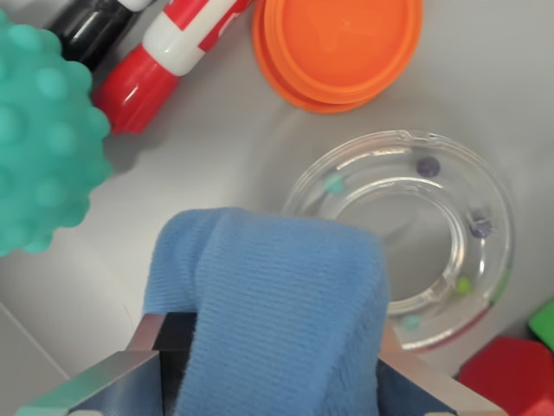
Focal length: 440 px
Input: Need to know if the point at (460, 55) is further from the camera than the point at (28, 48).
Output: Yes
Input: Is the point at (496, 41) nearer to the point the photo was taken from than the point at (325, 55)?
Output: No
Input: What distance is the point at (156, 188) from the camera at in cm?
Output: Approx. 15.9cm
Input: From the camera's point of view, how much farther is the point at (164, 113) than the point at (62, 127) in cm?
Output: Approx. 4.1cm
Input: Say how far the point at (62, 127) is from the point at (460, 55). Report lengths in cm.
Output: Approx. 12.2cm
